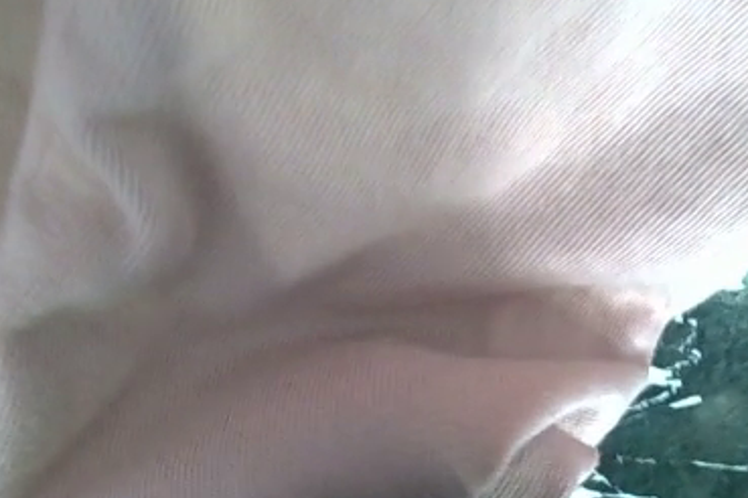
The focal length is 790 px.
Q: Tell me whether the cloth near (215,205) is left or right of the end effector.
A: Left.
